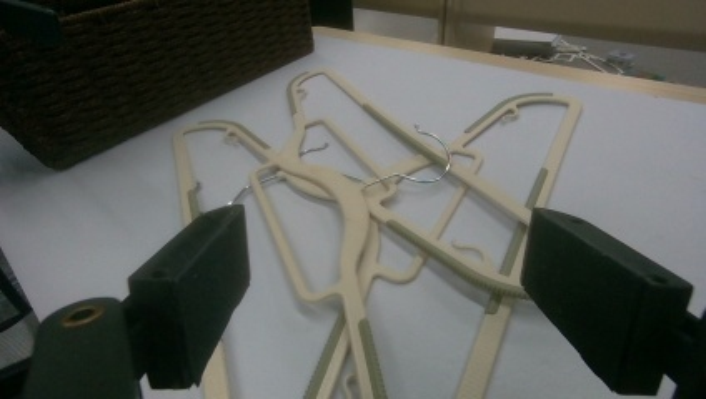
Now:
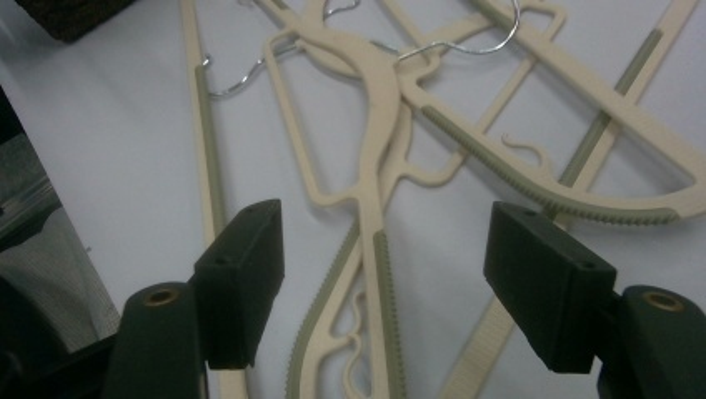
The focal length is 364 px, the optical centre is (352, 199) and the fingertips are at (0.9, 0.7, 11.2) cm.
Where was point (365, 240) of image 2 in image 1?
[351, 327]
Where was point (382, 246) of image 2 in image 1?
[366, 332]
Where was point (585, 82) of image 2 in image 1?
[504, 202]
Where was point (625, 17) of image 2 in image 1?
[522, 159]
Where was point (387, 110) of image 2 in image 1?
[359, 223]
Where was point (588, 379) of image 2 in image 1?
out of view
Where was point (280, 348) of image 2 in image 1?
out of view
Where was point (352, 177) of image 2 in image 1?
[333, 277]
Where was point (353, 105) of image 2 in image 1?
[329, 221]
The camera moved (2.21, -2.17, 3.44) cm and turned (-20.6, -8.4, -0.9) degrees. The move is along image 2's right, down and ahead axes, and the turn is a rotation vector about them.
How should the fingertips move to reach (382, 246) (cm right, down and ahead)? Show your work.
Match in image 1: (366, 332)
Lens distortion: small
With the camera's turn undone = (366, 332) rotated by (20.6, 8.4, 0.9) degrees = (417, 197)
Parallax in y = 197 - 246 = -49 px
Pixels from centre = 197 - 199 = -2 px
Depth = (focal length · move down - pixels from centre · move ahead) / parallax = (364 · (-2.17) - (-2) · 3.44) / (-49) = (-789.88 - (-6.88)) / (-49) = -783 / (-49) = 16.0 cm
Right of the camera = (x - centre x) · depth / focal length = (382 - 352) · 16.0 / 364 = 1.3 cm
Down from the camera = (y - centre y) · depth / focal length = (246 - 199) · 16.0 / 364 = 2.1 cm
Offset = (right, down, depth) - fingertips = (1.3, 2.1, 16.0) - (0.9, 0.7, 11.2) = (0.4, 1.4, 4.8) cm
Between the fingers? no
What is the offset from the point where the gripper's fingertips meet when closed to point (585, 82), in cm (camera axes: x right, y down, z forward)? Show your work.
Match in image 1: (504, 202)
Lens distortion: small, but the point shifts too little to triangulate reliably
Estimated depth ≈ 19.5 cm
Right of the camera ≈ 12.6 cm
Down from the camera ≈ -6.4 cm
Offset = (right, down, depth) - fingertips = (12.6, -6.4, 19.5) - (0.9, 0.7, 11.2) = (11.7, -7.1, 8.3) cm
Between the fingers? no
